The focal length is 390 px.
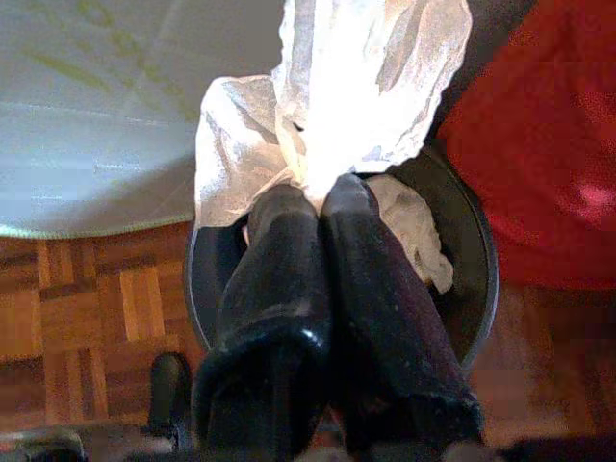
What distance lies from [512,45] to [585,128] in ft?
0.216

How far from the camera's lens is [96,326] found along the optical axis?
72.4 centimetres

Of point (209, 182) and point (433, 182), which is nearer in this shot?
point (209, 182)

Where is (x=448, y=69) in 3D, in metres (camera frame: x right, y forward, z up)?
(0.037, 0.103, 0.042)

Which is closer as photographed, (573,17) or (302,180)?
(302,180)

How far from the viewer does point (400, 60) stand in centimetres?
9.7

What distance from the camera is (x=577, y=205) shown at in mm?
266

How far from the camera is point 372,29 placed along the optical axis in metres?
0.087

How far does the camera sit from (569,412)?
0.619 metres

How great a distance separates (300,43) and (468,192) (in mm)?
304

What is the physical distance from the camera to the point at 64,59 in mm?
248

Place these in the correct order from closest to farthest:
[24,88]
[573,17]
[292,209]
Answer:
[292,209] < [573,17] < [24,88]

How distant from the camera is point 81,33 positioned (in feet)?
0.751

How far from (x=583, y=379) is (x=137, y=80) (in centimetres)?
75.2

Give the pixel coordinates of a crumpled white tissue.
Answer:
(362, 87)

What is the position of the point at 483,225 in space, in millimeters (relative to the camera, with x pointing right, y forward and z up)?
(159, 349, 1)

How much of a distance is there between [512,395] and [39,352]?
2.794 ft

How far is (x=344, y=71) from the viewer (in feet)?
0.283
